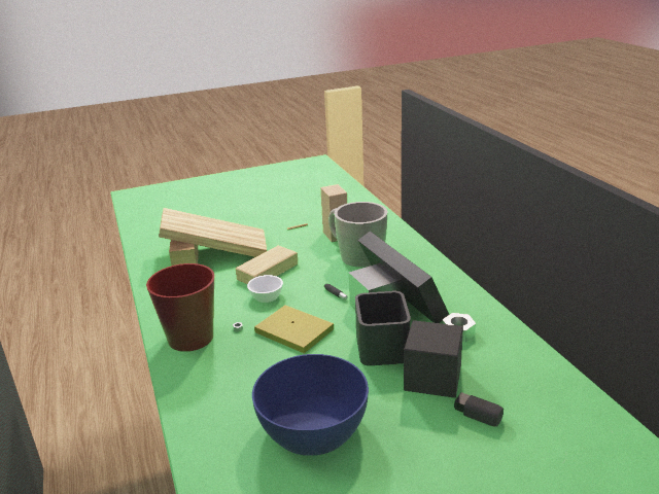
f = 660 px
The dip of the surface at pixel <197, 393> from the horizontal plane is 0°.
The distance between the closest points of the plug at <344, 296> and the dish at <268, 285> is 6.5 cm.
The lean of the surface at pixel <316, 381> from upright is 24°.
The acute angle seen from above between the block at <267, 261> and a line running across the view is 49°.
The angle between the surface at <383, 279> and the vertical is 89°.
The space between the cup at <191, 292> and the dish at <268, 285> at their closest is 8.0 cm.
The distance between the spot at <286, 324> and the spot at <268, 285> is 12.1 cm.
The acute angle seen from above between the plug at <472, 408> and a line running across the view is 34°.
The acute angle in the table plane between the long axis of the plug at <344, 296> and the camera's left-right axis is 51°.
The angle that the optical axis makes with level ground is 27°.
